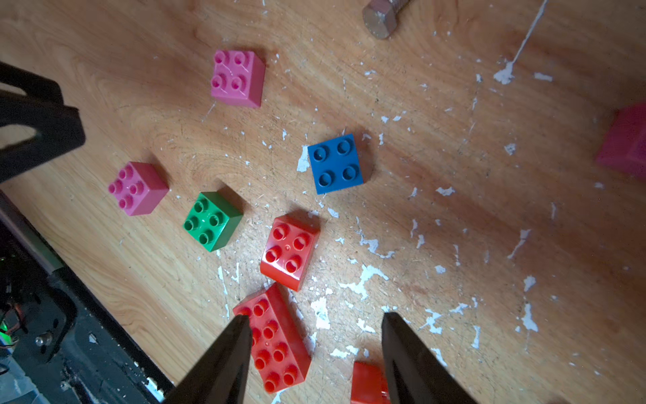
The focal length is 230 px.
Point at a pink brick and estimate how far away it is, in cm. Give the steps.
Location: (239, 74)
Edge pixels: (213, 75), (263, 80)
Size in the image = √((263 − 213)² + (80 − 75)²) = 50 px
Real size ≈ 3.5 cm
Depth = focal length × real size / size in the image = 230 × 3.5 / 50 = 16.1 cm
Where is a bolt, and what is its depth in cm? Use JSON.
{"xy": [375, 17], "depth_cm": 14.5}
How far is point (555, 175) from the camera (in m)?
0.14
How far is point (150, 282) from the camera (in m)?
0.21
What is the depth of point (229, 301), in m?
0.19
